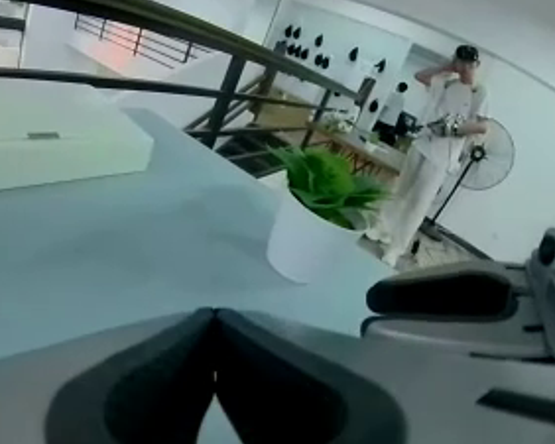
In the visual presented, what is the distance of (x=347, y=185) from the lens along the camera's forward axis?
343 millimetres

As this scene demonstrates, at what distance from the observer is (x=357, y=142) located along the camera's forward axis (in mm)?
1832

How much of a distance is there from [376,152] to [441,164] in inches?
28.64

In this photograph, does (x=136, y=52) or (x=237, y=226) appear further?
(x=136, y=52)

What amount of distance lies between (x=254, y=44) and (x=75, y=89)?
0.870 metres

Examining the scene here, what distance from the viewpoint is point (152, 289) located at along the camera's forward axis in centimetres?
26.5

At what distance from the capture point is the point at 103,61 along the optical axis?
16.685ft

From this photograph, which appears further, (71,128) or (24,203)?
(71,128)

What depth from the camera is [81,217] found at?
0.283 meters

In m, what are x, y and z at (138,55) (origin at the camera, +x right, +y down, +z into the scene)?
(-2.680, -3.289, 4.793)

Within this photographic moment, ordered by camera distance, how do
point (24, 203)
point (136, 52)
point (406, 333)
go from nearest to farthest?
point (406, 333)
point (24, 203)
point (136, 52)

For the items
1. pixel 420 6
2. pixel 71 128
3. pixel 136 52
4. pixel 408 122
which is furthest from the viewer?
pixel 408 122

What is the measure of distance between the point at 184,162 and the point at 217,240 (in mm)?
205

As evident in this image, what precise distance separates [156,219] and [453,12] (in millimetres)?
4087

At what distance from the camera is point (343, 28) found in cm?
494.1

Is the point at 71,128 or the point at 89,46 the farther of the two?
the point at 89,46

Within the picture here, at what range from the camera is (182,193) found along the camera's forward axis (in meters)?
0.419

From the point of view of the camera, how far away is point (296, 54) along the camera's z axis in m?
5.448

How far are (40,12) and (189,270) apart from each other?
8058 millimetres

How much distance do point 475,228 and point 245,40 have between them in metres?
4.899

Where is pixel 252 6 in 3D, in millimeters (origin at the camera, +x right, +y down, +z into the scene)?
(-277, -3731, 4305)

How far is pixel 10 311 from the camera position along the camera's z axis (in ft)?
0.559

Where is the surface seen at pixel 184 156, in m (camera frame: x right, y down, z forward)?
(-0.173, -0.121, 0.521)
